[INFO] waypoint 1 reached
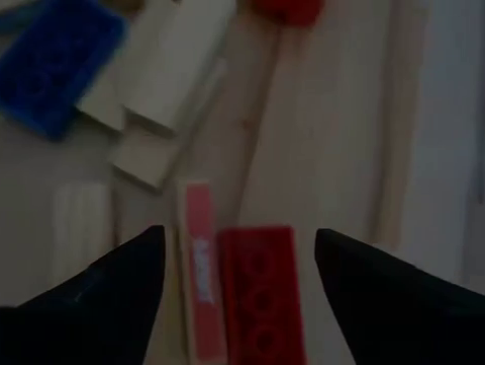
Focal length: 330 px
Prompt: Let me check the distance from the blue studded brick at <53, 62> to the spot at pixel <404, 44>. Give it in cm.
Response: The segment joining the blue studded brick at <53, 62> and the spot at pixel <404, 44> has a length of 21.1 centimetres.

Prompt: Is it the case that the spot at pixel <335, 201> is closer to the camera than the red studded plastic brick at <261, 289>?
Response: No

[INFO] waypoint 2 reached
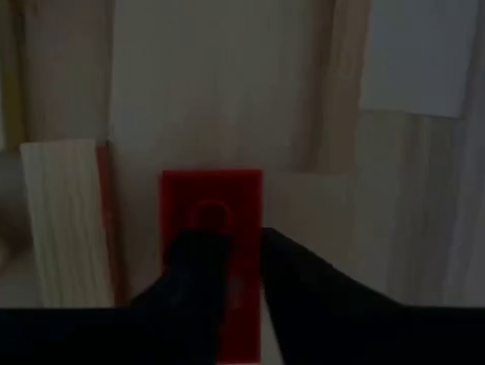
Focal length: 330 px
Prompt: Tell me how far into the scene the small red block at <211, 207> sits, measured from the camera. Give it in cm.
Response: Measured from the camera, the small red block at <211, 207> is 9.8 centimetres away.

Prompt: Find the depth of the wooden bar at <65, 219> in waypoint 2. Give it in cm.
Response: The depth at the wooden bar at <65, 219> in waypoint 2 is 9.9 centimetres.

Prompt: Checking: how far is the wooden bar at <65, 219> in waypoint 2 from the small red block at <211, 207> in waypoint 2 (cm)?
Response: From the wooden bar at <65, 219> in waypoint 2 to the small red block at <211, 207> in waypoint 2 it is 4.7 centimetres.

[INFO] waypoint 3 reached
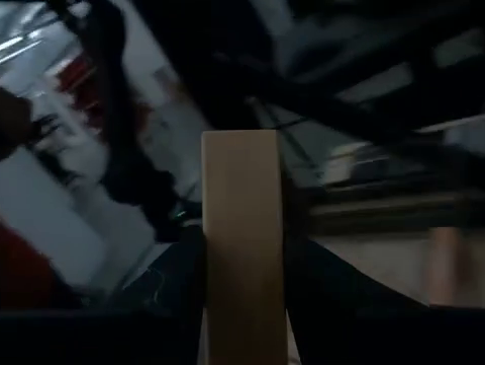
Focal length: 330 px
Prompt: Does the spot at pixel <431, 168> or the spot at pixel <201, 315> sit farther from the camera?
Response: When the spot at pixel <431, 168> and the spot at pixel <201, 315> are compared by camera distance, the farther is the spot at pixel <431, 168>.

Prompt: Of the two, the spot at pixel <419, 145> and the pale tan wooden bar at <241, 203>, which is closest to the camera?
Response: Of the spot at pixel <419, 145> and the pale tan wooden bar at <241, 203>, nearest the camera position is the pale tan wooden bar at <241, 203>.

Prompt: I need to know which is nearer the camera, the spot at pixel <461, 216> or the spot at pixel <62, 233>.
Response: Between the spot at pixel <461, 216> and the spot at pixel <62, 233>, the one that comes first in depth is the spot at pixel <461, 216>.

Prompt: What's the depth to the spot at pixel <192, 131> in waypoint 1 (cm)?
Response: The distance from the camera to the spot at pixel <192, 131> in waypoint 1 is 16.4 centimetres.

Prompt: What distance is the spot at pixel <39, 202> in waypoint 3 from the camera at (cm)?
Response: The camera is separated from the spot at pixel <39, 202> in waypoint 3 by 223.5 centimetres.

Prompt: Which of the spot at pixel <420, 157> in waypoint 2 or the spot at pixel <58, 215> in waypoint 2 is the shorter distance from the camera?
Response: Of the spot at pixel <420, 157> in waypoint 2 and the spot at pixel <58, 215> in waypoint 2, the one in front from the camera's view is the spot at pixel <58, 215> in waypoint 2.

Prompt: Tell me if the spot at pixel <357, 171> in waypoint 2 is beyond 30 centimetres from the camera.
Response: No

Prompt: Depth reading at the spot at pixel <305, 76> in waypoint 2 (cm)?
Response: The distance between the lens and the spot at pixel <305, 76> in waypoint 2 is 12.0 centimetres.

